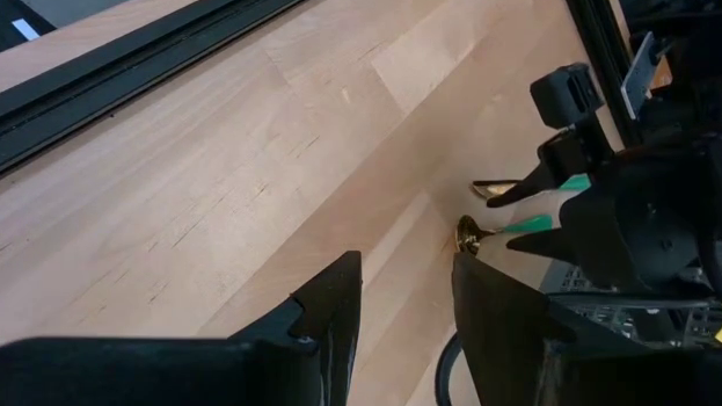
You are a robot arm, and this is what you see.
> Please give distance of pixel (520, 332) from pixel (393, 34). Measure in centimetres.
About 25.4 centimetres apart.
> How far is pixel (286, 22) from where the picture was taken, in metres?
It's 0.220 metres away.
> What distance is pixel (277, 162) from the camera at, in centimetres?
Its depth is about 20.9 centimetres.
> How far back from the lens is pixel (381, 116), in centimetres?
Close to 26.0 centimetres.
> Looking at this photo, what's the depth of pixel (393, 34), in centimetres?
Looks like 27.3 centimetres.
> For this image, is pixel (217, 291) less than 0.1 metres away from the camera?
No
